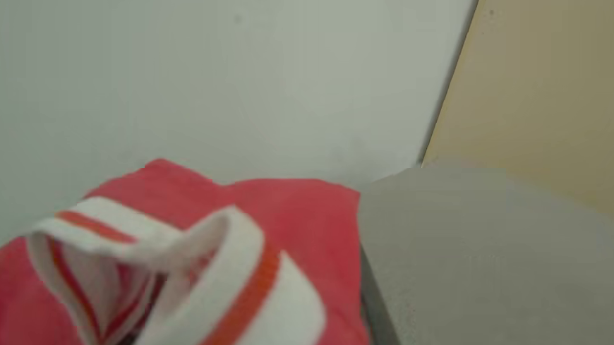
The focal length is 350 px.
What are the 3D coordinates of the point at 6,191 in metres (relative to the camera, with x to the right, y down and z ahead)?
(-0.322, 0.020, 0.372)

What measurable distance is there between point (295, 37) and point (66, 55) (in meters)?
0.293

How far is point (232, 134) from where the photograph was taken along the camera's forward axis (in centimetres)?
53.4

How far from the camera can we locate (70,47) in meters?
0.359

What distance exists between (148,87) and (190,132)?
0.275ft

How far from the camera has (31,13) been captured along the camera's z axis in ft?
1.071

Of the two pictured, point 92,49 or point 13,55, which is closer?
point 13,55

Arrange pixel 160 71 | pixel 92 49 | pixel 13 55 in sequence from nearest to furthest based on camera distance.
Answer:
pixel 13 55
pixel 92 49
pixel 160 71

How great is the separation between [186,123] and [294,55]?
19.2cm

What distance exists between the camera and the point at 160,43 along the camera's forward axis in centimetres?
41.6

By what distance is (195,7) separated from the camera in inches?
16.74

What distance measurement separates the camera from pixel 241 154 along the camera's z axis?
1.829ft

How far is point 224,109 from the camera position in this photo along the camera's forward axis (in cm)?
50.8

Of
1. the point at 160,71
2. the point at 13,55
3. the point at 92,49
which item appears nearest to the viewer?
the point at 13,55

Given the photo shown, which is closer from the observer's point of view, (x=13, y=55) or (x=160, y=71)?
(x=13, y=55)

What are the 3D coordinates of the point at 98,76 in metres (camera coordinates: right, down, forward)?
(-0.230, -0.106, 0.387)

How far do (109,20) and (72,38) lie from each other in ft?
0.136

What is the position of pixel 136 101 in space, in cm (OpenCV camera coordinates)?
(-20.7, -8.6, 42.6)

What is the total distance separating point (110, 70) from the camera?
0.393 m

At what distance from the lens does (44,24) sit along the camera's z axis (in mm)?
336

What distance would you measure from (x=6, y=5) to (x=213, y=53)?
0.212 meters

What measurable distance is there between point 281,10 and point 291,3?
1.9cm
